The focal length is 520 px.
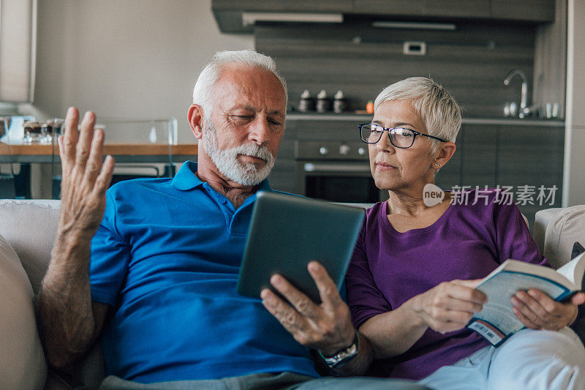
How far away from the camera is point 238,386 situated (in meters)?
1.03

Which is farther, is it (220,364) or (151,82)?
(151,82)

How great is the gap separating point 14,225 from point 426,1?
3.94 metres

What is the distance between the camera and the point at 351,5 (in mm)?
4391

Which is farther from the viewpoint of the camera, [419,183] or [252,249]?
[419,183]

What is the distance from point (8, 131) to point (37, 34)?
2.54 meters

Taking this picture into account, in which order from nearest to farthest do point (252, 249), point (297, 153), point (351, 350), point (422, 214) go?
point (252, 249) → point (351, 350) → point (422, 214) → point (297, 153)

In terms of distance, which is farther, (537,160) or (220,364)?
(537,160)

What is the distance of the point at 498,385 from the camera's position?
41.4 inches

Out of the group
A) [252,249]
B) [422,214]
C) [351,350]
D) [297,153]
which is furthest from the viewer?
[297,153]

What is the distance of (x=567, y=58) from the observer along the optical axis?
4.43 meters

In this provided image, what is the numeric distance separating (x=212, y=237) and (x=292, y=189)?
10.6 feet

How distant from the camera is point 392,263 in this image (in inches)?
53.3

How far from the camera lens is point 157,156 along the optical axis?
279 centimetres

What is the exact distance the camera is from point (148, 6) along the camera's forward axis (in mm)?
4953

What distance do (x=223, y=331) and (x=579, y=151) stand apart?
4.29 meters

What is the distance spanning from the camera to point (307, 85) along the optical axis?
4.76 metres

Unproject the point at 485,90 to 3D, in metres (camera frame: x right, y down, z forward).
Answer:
(1.81, -0.98, 4.87)

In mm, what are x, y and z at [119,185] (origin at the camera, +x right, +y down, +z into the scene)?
(-451, -25, 1353)

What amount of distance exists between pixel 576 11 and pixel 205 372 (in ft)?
15.0

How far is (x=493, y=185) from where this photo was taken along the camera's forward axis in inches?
175

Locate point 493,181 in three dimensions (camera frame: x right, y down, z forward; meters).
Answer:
(1.73, -0.12, 4.46)

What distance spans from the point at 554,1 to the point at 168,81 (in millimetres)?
3541
